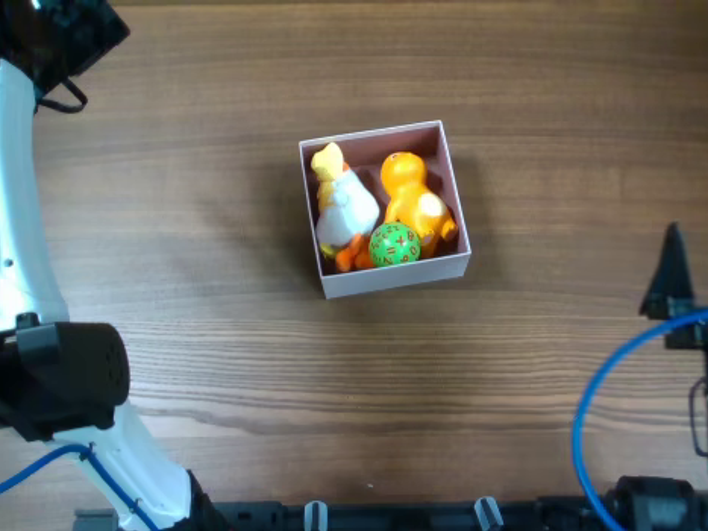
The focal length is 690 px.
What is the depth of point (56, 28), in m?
0.594
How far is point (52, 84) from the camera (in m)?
0.634
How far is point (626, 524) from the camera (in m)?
0.706
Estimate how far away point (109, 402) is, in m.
0.502
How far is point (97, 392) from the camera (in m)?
0.483
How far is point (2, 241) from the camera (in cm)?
43.9
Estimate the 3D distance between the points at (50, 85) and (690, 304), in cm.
58.4
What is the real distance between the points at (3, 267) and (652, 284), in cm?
49.1
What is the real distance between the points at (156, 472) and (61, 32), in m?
0.399
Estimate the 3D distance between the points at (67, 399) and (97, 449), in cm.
7.7
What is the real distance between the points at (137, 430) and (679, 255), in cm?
47.9
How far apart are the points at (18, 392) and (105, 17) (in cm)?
36.0
